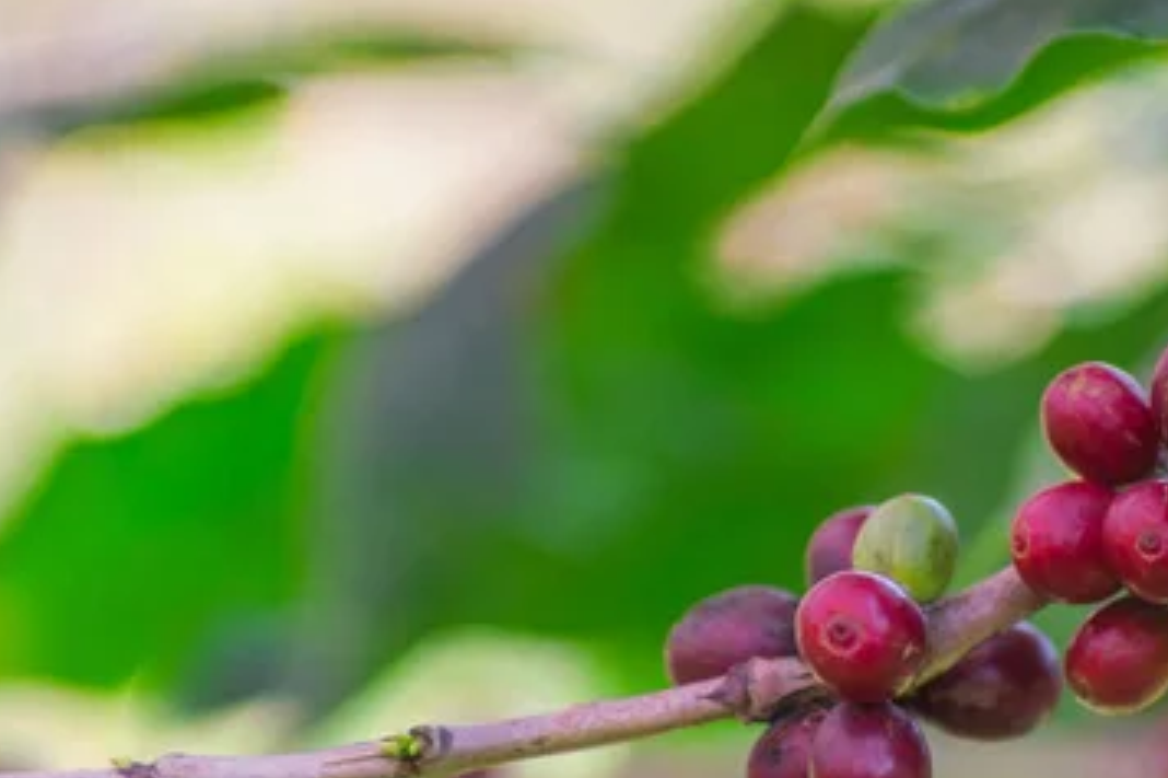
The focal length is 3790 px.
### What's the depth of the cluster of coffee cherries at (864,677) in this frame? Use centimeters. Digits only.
36.9

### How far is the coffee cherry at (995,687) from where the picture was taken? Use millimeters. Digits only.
388

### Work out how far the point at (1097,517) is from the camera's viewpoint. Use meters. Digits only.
0.372

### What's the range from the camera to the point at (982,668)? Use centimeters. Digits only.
38.9

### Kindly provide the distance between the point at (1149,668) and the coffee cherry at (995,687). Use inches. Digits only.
0.8

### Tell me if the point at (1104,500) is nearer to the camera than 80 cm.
yes

